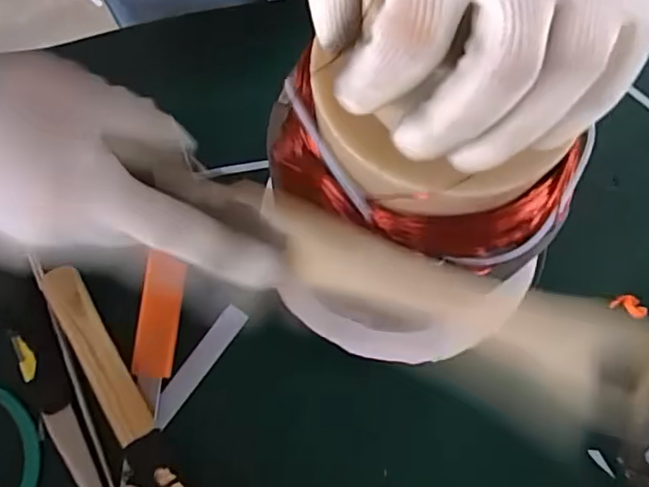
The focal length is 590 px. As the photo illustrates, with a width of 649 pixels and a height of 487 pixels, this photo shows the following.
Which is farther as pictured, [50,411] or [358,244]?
[50,411]

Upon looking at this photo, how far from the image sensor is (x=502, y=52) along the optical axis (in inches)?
6.37

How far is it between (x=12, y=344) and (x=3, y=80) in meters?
0.232

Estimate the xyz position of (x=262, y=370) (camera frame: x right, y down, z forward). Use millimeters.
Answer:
(-43, 88, 411)

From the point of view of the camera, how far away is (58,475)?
38.4 cm

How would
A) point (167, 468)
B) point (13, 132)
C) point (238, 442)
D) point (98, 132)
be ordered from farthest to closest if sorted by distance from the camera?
1. point (238, 442)
2. point (167, 468)
3. point (98, 132)
4. point (13, 132)

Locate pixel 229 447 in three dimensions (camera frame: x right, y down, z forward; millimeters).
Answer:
(-63, 135, 396)

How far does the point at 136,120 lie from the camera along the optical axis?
0.858 ft

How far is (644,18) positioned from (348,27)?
0.094m

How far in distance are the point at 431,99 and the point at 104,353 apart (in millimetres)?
290

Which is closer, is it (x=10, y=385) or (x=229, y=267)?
(x=229, y=267)

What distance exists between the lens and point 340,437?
15.70 inches

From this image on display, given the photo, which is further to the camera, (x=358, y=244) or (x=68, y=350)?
(x=68, y=350)

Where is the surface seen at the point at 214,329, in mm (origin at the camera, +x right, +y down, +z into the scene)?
(-76, 58, 406)

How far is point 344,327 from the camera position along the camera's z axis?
0.381m

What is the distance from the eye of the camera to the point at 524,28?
0.163m

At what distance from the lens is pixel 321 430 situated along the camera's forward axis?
1.316 feet

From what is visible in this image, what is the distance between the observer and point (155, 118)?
0.884 ft

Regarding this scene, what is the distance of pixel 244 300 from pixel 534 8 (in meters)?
0.293

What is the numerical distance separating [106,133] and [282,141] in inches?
3.08

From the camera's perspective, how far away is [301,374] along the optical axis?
16.22 inches

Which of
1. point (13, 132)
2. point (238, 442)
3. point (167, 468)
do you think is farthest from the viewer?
point (238, 442)

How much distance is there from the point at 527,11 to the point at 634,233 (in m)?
0.349
